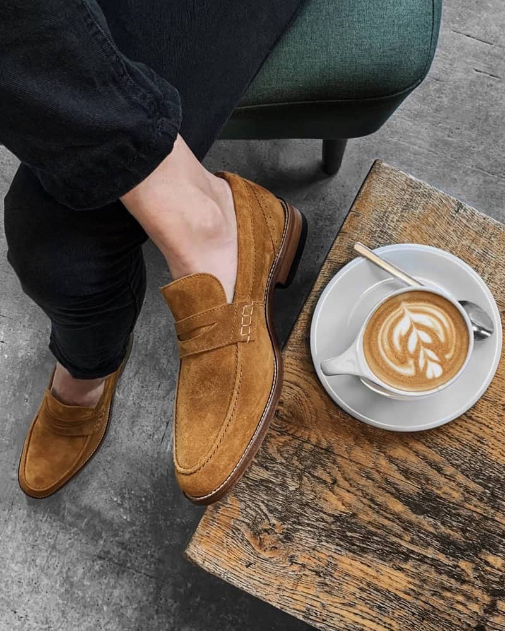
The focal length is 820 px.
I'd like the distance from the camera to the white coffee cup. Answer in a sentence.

The white coffee cup has a depth from the camera of 622 mm.

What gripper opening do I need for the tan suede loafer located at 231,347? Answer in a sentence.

The breadth of the tan suede loafer located at 231,347 is about 90 mm.

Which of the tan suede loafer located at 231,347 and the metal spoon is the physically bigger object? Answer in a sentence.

By real-world size, the winner out of the tan suede loafer located at 231,347 and the metal spoon is the tan suede loafer.

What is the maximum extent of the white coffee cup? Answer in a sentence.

The actual length of the white coffee cup is close to 116 mm.

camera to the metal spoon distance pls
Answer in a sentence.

In camera coordinates, the metal spoon has a depth of 668 mm.

